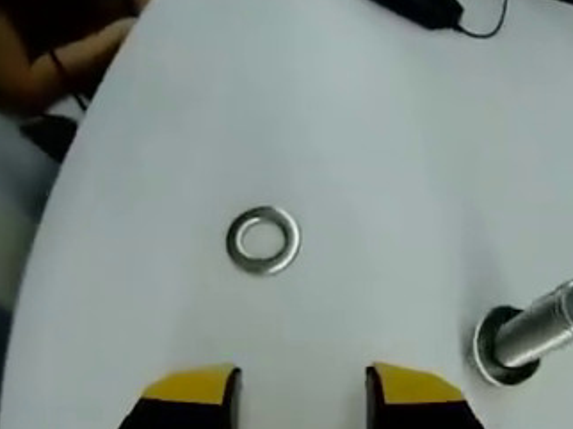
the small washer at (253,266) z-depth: 18 centimeters
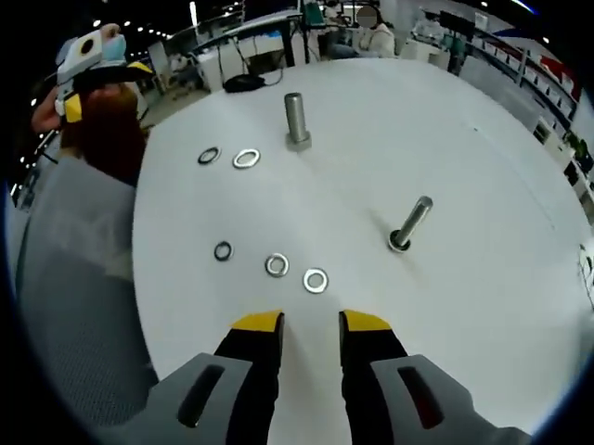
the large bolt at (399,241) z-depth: 14 centimeters
